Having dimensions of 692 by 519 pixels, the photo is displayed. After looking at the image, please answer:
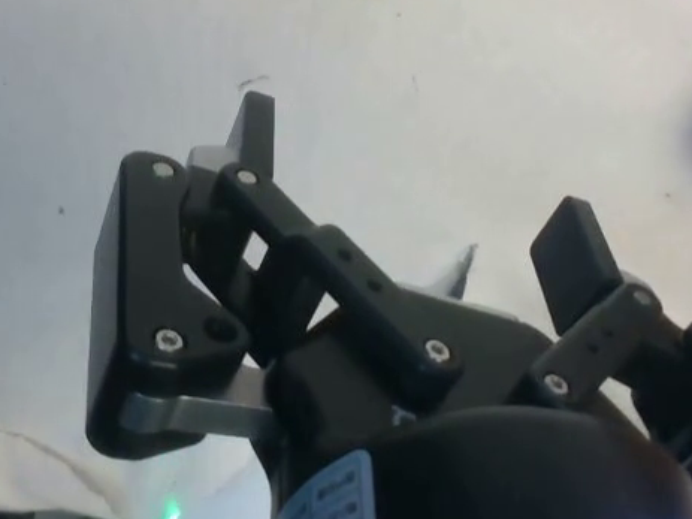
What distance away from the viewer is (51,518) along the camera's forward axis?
25.38 inches

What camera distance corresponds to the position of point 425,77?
1.454 feet

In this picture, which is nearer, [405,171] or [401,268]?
[405,171]

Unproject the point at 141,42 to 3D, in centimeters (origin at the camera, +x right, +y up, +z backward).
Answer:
(-9.6, 10.1, -42.6)

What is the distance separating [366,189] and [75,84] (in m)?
0.15

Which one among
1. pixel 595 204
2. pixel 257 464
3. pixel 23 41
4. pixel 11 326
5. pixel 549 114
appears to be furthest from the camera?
pixel 257 464

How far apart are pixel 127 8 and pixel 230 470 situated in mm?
293

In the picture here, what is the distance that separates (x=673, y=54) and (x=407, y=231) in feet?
0.51

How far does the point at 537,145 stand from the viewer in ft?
1.54

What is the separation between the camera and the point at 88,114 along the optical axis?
0.45m

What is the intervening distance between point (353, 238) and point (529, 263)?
101 mm

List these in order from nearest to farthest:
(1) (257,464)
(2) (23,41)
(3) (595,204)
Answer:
(2) (23,41) < (3) (595,204) < (1) (257,464)

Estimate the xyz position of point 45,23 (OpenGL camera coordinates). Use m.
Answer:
(-0.138, 0.109, -0.419)

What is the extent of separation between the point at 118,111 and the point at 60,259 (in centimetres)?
10.3

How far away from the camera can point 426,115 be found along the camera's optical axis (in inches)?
17.96

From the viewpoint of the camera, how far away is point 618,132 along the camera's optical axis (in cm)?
46.6

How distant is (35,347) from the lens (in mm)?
542

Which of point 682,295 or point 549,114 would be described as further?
point 682,295

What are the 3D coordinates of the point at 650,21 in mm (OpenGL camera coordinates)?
(139, 108, -431)

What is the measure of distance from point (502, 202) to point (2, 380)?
323 mm

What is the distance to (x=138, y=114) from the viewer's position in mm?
449

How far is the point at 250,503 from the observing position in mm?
552
